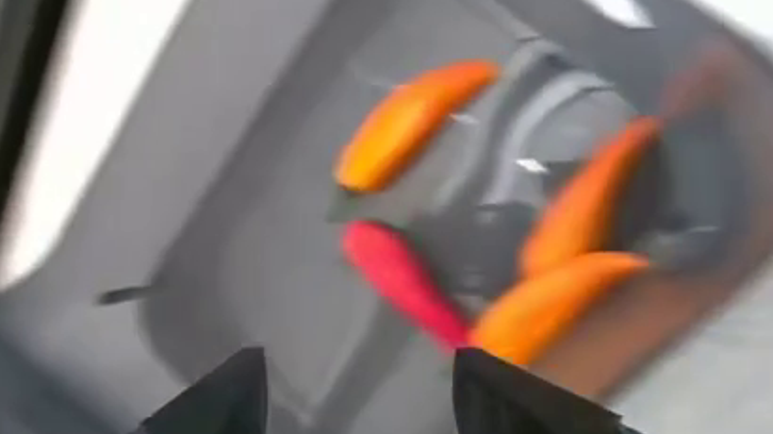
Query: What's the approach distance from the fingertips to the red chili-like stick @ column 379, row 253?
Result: 3.7 in
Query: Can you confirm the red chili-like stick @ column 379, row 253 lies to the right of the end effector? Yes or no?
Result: Yes
